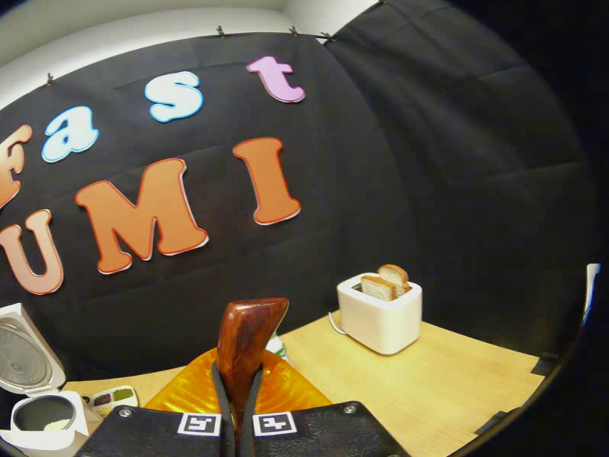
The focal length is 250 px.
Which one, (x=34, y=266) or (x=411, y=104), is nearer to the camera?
(x=34, y=266)

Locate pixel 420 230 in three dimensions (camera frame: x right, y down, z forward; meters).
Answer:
(0.471, 0.005, 0.894)

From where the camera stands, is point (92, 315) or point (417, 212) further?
point (417, 212)

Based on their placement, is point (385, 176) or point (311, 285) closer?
point (311, 285)

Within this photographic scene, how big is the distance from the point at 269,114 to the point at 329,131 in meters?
0.226

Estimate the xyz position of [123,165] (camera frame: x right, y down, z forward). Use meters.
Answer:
(-0.505, -0.220, 0.533)

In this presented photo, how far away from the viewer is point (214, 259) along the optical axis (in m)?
0.638

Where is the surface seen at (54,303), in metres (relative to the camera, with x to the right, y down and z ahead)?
(-0.802, 0.290, 0.437)

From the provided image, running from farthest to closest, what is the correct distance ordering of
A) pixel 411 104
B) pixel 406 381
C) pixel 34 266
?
1. pixel 411 104
2. pixel 34 266
3. pixel 406 381

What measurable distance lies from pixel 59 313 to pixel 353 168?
1201 millimetres

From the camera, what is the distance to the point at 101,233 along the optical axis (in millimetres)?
503

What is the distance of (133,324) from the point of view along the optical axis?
55.2 centimetres

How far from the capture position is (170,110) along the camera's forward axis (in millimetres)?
583

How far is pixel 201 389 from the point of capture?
0.249 feet

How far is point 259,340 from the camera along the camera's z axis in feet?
0.316

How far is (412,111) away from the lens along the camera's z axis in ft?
2.477

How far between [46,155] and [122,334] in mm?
755

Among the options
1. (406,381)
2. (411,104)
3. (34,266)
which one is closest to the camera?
(406,381)

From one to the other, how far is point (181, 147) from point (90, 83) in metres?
0.531

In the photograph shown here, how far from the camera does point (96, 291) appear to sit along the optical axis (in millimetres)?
506

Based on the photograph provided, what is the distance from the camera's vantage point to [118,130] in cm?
51.9

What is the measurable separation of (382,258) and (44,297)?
1.234 meters

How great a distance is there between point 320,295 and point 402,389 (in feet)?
1.554
